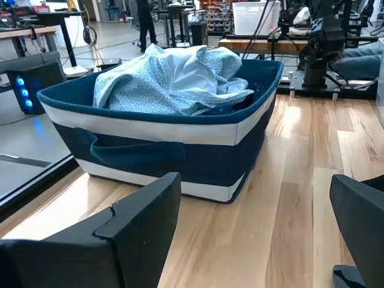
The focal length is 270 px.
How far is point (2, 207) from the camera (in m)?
0.32
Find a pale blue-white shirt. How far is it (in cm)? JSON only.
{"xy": [180, 76], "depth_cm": 37.3}
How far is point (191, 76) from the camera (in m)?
0.37
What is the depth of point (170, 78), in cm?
37.2
